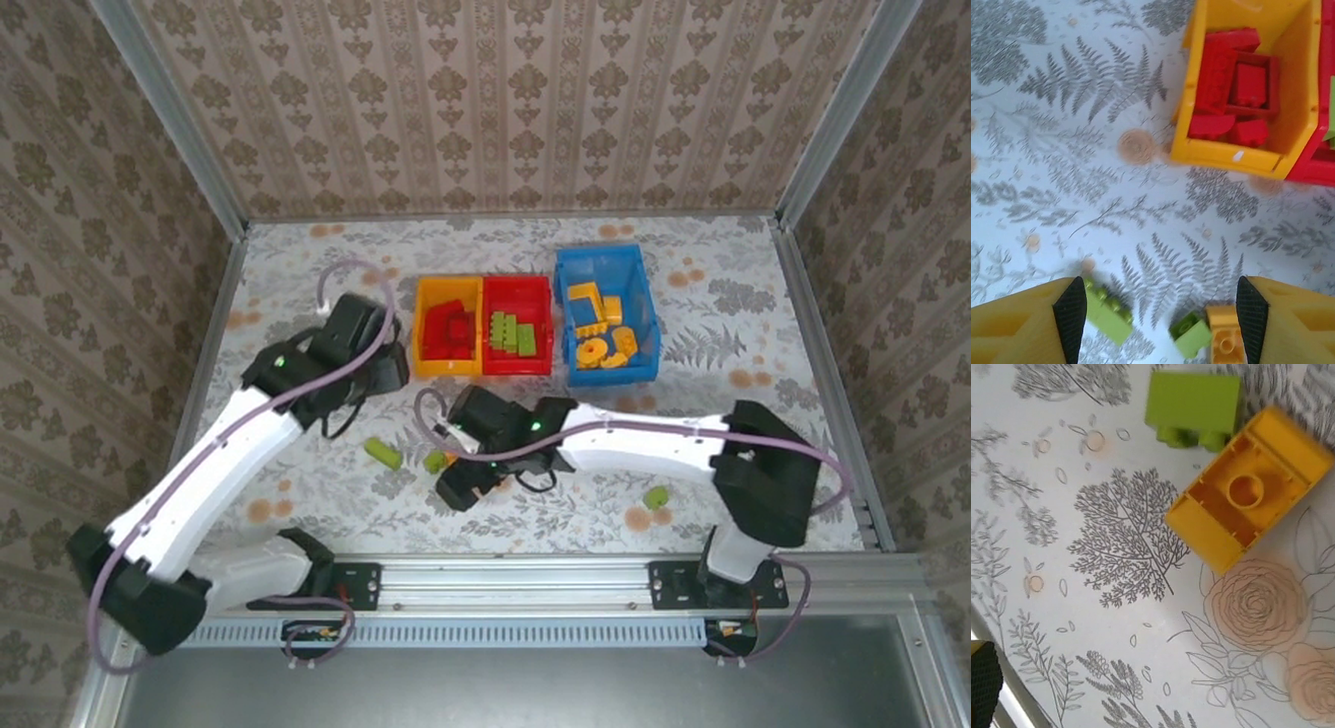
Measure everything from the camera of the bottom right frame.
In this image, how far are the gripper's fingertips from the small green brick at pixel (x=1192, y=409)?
8.1 centimeters.
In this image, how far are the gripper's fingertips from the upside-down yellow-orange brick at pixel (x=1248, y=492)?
7.1 centimeters.
